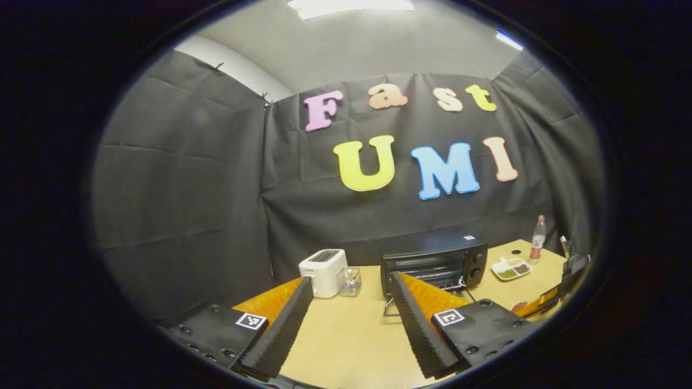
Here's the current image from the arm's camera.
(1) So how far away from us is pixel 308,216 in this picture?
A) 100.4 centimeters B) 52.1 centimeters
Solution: A
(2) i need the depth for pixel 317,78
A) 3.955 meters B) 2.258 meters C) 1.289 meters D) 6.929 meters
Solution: B
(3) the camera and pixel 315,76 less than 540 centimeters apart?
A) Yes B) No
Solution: A
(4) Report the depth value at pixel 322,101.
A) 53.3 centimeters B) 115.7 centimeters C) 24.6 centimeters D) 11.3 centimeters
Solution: B
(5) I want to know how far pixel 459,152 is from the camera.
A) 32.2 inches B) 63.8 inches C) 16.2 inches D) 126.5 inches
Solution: A
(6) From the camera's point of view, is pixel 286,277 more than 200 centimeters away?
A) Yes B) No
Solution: B
